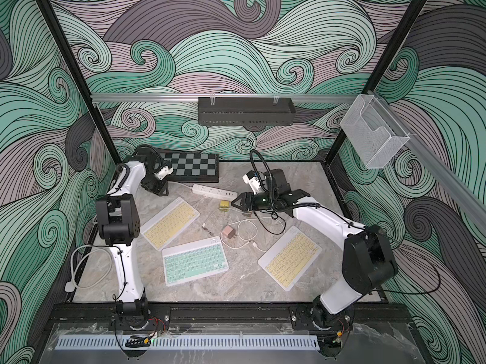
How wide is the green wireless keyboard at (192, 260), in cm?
13.9
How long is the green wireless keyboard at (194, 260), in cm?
25.3
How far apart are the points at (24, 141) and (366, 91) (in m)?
1.266
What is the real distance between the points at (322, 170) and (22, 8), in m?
1.373
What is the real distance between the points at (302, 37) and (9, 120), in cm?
98.5
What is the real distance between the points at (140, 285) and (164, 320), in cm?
17.5
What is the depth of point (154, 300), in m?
0.789
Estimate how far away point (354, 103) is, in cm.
90.8
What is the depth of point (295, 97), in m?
0.964
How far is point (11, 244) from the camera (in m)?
0.614
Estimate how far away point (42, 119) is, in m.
0.734
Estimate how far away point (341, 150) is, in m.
1.156
